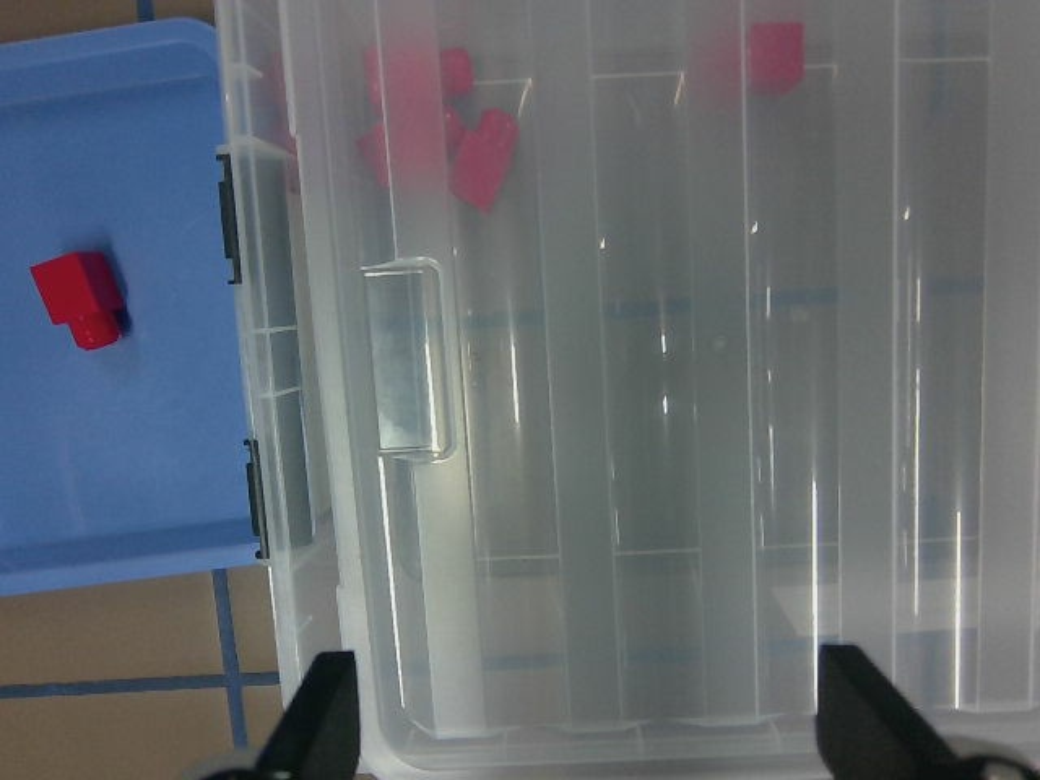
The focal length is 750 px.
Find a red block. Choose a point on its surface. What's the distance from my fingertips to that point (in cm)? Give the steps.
Where the fingertips would meet: at (582, 663), depth ~ 16.0 cm
Red block: at (77, 285), depth ~ 45.4 cm
Ahead = object depth - fingertip depth = 45.4 - 16.0 = 29.4 cm
Right of the fingertips ~ -28.2 cm
Down from the fingertips ~ -12.3 cm
Total distance = sqrt(ahead**2 + right**2 + down**2) = sqrt(29.4**2 + (-28.2)**2 + (-12.3)**2) = 42.6 cm
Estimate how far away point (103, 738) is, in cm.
52.2
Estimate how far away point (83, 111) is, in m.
0.465
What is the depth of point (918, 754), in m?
0.109
